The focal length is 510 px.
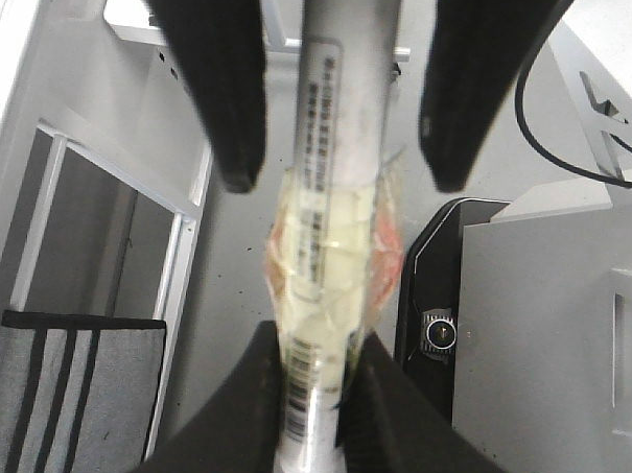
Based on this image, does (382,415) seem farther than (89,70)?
No

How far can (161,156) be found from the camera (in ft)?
1.864

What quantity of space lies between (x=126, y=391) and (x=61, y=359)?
135 millimetres

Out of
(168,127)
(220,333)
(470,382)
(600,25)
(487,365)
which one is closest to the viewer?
(600,25)

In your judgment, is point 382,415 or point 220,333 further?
point 220,333

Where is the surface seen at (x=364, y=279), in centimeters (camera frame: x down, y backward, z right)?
(0.7, -8.9, 0.8)

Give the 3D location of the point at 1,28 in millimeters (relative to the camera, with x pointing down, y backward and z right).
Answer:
(-114, -282, -173)

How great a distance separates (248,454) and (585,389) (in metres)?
0.516

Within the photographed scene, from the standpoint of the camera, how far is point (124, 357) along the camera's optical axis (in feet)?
1.718

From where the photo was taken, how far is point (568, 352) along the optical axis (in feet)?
1.731

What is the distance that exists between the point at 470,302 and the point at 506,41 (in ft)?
2.500

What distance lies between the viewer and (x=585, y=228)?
520 millimetres

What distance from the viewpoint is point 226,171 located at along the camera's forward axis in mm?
82

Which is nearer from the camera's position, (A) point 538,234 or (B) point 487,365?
(A) point 538,234

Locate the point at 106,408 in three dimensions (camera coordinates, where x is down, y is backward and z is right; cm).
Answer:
(16.3, -50.0, -19.9)

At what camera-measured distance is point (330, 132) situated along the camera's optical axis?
75mm

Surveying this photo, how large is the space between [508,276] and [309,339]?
2.075 feet

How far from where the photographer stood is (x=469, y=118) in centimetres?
7.3

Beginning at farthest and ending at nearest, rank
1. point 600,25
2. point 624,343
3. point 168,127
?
point 168,127, point 624,343, point 600,25

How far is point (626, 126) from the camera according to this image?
391mm

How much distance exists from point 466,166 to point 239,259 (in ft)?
3.310

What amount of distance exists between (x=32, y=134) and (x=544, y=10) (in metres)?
0.362

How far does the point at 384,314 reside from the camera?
100.4 cm
